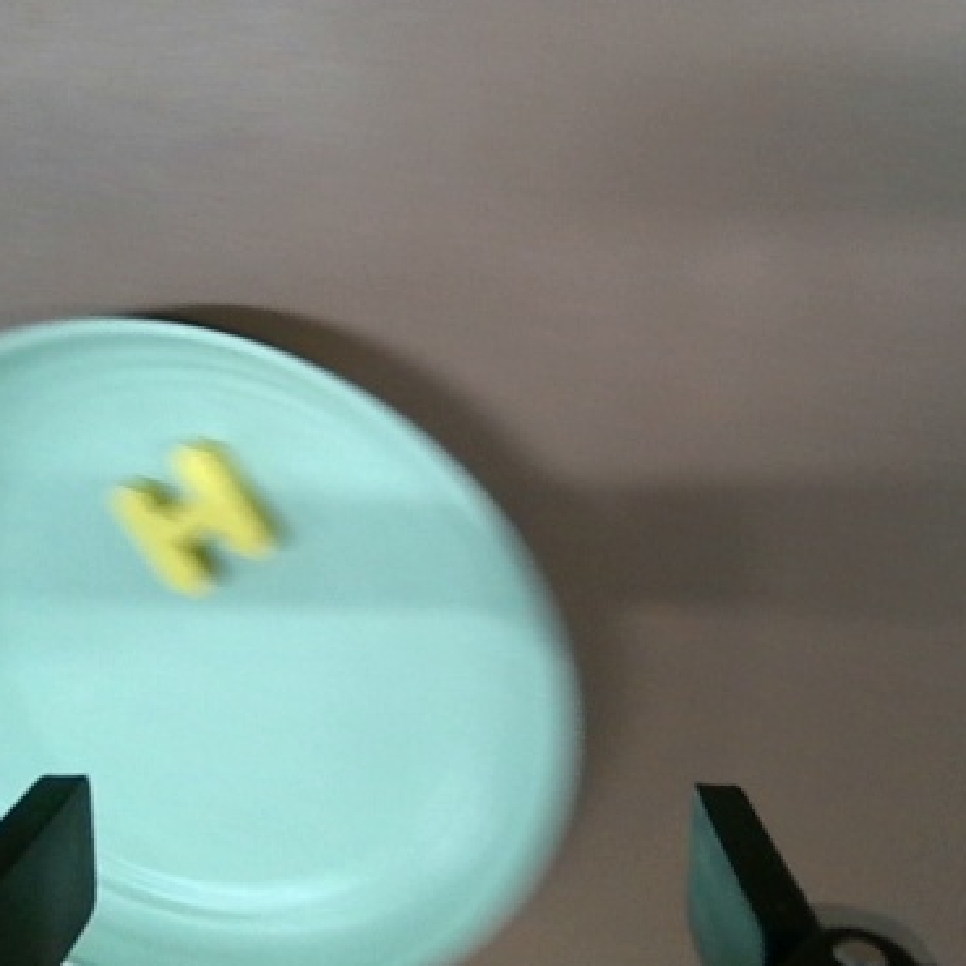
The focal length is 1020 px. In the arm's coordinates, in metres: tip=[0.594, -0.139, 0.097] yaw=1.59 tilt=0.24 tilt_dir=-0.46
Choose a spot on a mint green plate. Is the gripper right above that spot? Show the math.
Mint green plate: at (398, 862)
Spot straight below the gripper: (457, 591)
Error right in the image ≈ -0.019 m
Error up in the image ≈ -0.084 m
Image right, in the arm's axes = (cos(yaw), sin(yaw)) = (cos(1.59), sin(1.59)) = (-0.019, 1.000)
Image up, in the arm's axes = (-sin(yaw), cos(yaw)) = (-1.000, -0.019)
Move = error right × image right + error up × image up = -0.019 × (-0.019, 1.000) + (-0.084) × (-1.000, -0.019) = (0.084, -0.017) m
Target = tip + move = (0.594, -0.139) + (0.084, -0.017) = (0.678, -0.156) m
Distance to move = √(0.084² + (-0.017)²) = 0.086 m
Lined up (within 0.02 m)? 0.086 ≥ 0.02, so no
